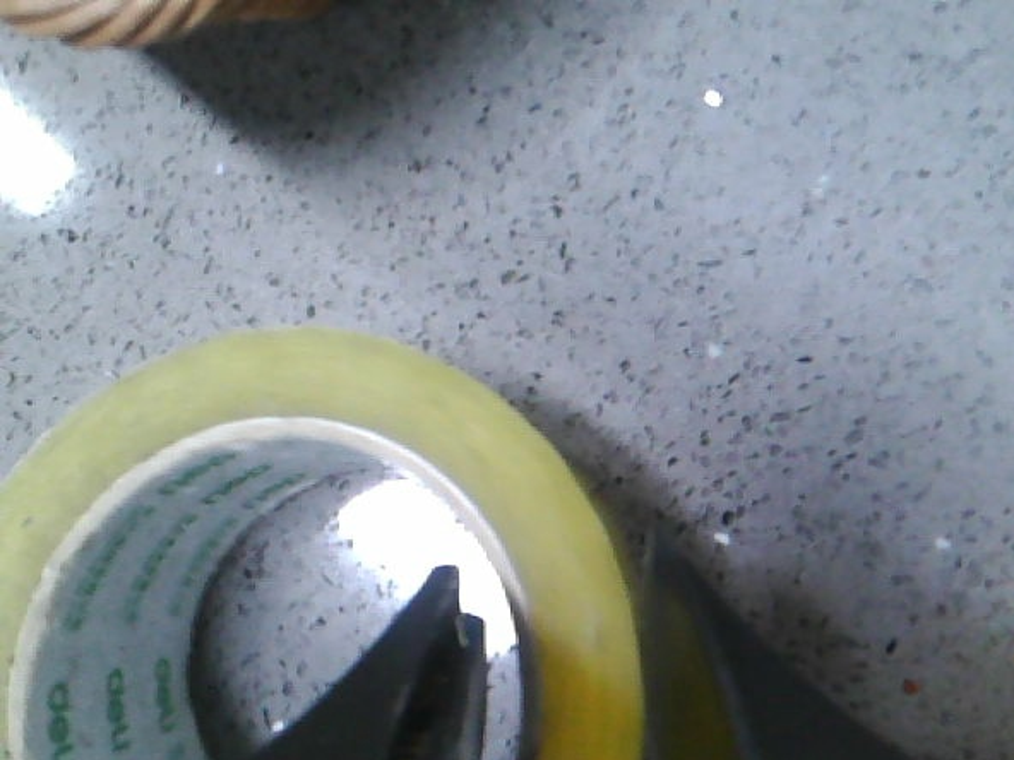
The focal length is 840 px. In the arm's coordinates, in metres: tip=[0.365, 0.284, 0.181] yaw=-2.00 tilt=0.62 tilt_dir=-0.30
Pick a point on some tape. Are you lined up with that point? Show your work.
Tape: at (124, 509)
Spot straight below the gripper: (564, 622)
Offset right in the picture: about -0.069 m
Offset up in the picture: about 0.018 m
Picture right, in the arm's axes = (cos(yaw), sin(yaw)) = (cos(-2.00), sin(-2.00)) = (-0.416, -0.909)
Picture up, in the arm's axes = (-sin(yaw), cos(yaw)) = (0.909, -0.416)
Move = offset right * picture right + offset up * picture up = -0.069 * (-0.416, -0.909) + 0.018 * (0.909, -0.416) = (0.045, 0.055) m
Target = tip + move = (0.365, 0.284) + (0.045, 0.055) = (0.410, 0.339) m
Length of the move = sqrt(0.045^2 + 0.055^2) = 0.071 m
Lined up (within 0.02 m)? 0.071 >= 0.02, so no
